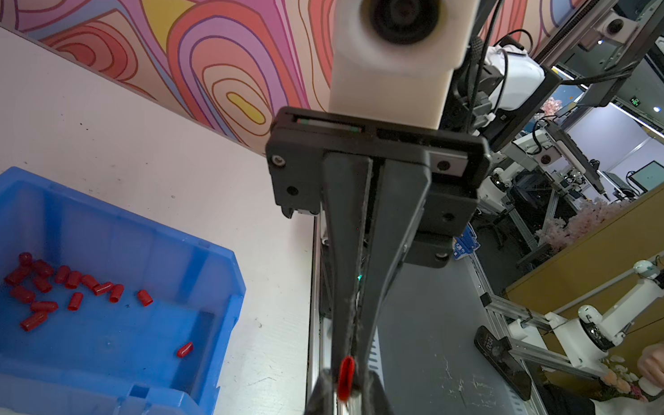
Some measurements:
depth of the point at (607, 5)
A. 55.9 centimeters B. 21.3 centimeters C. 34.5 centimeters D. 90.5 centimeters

A. 55.9 centimeters

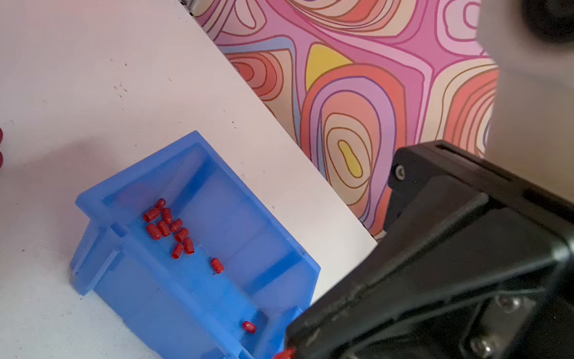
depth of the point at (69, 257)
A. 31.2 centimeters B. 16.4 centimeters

A. 31.2 centimeters

